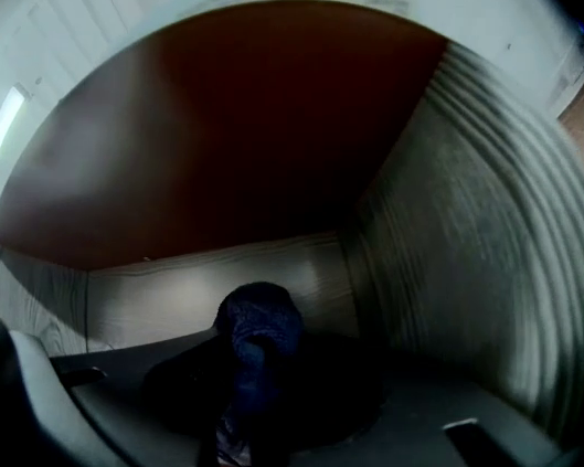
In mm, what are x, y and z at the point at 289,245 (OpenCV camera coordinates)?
(-2, 10, 136)

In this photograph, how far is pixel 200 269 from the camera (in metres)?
0.126

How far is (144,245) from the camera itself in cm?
9.7

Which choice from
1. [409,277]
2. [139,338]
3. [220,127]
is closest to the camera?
[220,127]

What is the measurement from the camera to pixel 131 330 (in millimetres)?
100

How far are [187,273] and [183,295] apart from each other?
0.064ft

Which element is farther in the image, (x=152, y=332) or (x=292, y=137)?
(x=152, y=332)

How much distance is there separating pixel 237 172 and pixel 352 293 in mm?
115

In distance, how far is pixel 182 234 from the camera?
9.8 cm

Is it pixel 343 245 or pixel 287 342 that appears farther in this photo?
pixel 343 245

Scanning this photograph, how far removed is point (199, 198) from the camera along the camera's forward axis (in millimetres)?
71

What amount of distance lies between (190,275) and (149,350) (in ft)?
0.292

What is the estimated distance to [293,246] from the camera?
0.136m

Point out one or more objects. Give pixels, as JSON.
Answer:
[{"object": "shelf", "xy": [468, 253]}, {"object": "dark blue cloth", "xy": [256, 328]}]

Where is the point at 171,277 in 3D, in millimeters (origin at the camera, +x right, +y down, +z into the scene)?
(-106, 39, 122)

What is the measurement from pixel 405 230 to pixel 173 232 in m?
0.129

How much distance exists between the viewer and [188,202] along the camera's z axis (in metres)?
0.072

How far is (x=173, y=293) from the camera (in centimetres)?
11.7
